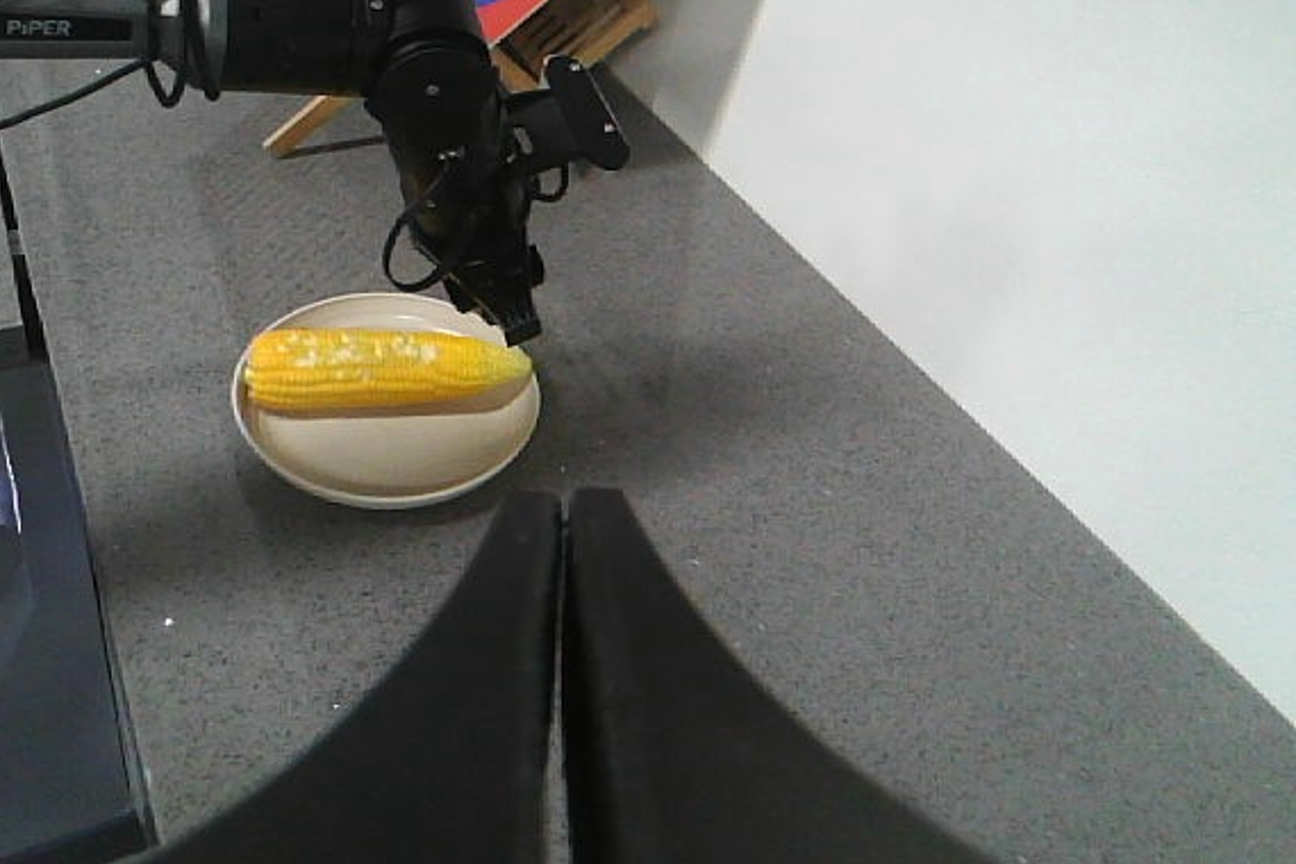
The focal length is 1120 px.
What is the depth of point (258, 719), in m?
0.555
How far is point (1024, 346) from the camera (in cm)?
76.7
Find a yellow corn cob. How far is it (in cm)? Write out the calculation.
Location: (298, 367)
Opposite edges: (246, 369), (530, 369)
Apparent size = 530 - 246 = 284 px
Physical size ≈ 17.9 cm
Distance = focal length * physical size / apparent size = 1120 * 17.9 / 284 = 70.6 cm
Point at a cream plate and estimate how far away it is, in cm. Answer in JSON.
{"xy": [403, 458], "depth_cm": 69.3}
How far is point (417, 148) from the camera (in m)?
0.491
